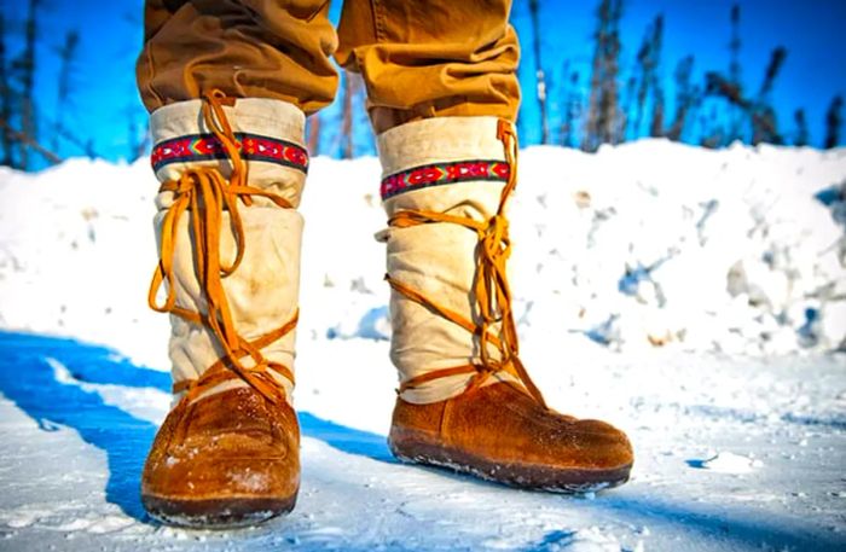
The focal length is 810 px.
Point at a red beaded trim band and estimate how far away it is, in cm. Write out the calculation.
Location: (218, 151)
Endpoints: (152, 149), (307, 152)
Apparent size = sqrt((307 - 152)^2 + (152 - 149)^2) = 155 px
Real size: about 15.9 cm
Depth = focal length * real size / apparent size = 810 * 15.9 / 155 = 83.1 cm
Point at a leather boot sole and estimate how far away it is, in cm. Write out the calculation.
Location: (513, 470)
Endpoints: (392, 451), (624, 482)
Apparent size = sqrt((624 - 392)^2 + (482 - 451)^2) = 234 px
Real size: about 25.0 cm
Depth = focal length * real size / apparent size = 810 * 25.0 / 234 = 86.5 cm
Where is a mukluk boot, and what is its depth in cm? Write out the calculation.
Location: (229, 308)
Endpoints: (221, 526), (232, 98)
Apparent size = sqrt((232 - 221)^2 + (526 - 98)^2) = 428 px
Real size: about 43.3 cm
Depth = focal length * real size / apparent size = 810 * 43.3 / 428 = 81.9 cm
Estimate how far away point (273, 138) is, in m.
0.850
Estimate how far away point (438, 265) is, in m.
0.964
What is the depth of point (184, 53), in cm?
84.5
